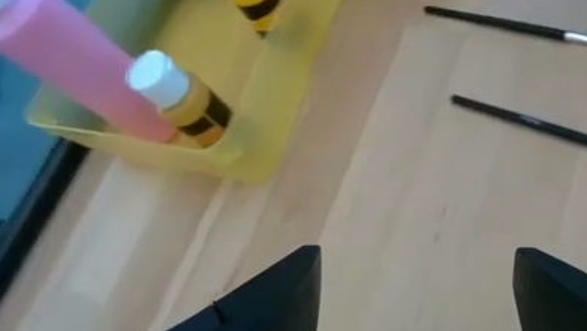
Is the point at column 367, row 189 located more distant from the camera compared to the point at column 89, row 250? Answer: no
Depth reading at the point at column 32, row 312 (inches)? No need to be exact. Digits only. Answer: 16
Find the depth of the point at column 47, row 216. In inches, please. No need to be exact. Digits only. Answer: 17
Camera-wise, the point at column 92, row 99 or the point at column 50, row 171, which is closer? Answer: point at column 92, row 99
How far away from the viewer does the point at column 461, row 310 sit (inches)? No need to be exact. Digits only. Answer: 10
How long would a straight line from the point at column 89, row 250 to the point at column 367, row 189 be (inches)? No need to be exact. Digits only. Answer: 9
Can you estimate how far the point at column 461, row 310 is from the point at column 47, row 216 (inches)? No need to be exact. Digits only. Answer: 14
